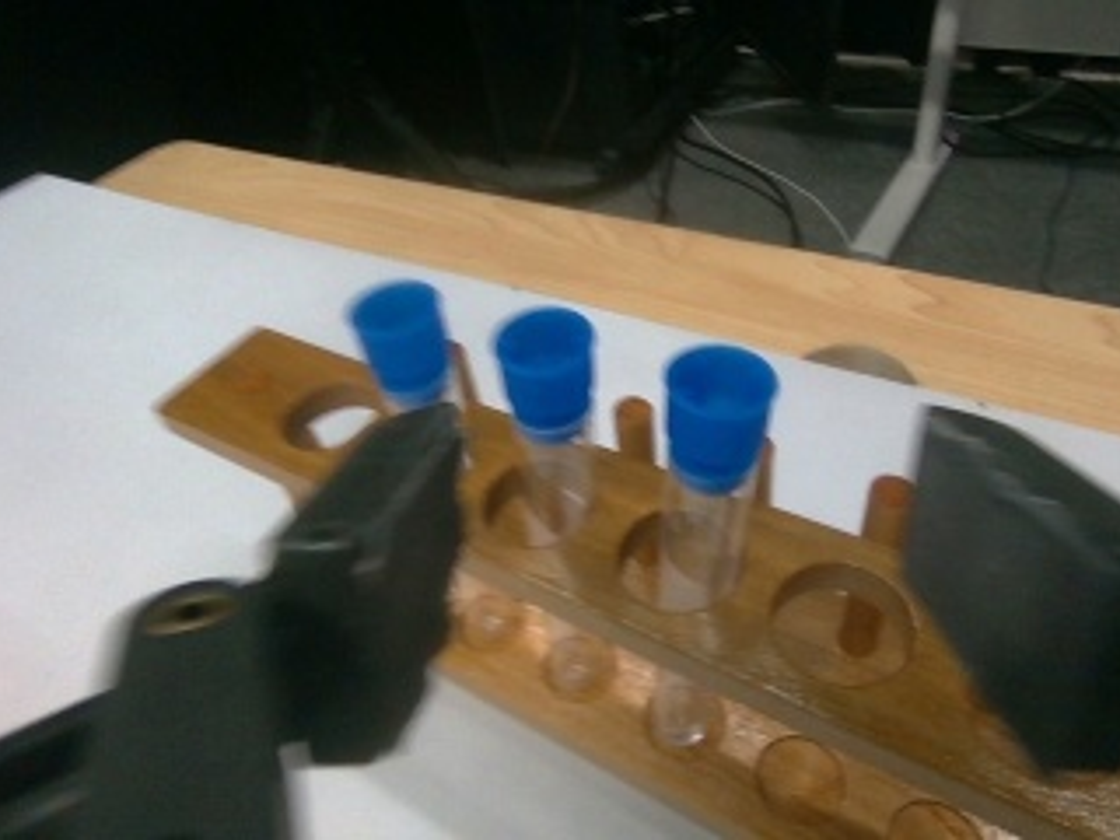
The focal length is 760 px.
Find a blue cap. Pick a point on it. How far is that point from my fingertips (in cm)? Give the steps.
Where the fingertips would meet: pixel (668, 462), depth ≈ 11.2 cm
Blue cap: pixel (719, 376), depth ≈ 11.2 cm
Ahead = object depth − fingertip depth = 11.2 − 11.2 = 0.0 cm
Right of the fingertips ≈ 0.7 cm
Down from the fingertips ≈ -1.3 cm
Total distance = √(ahead² + right² + down²) = √(0.0² + 0.7² + (-1.3)²) = 1.5 cm
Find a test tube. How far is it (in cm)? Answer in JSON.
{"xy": [544, 341], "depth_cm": 12.4}
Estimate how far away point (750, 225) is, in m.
1.517
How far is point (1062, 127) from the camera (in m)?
1.600
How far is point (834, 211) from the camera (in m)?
1.509
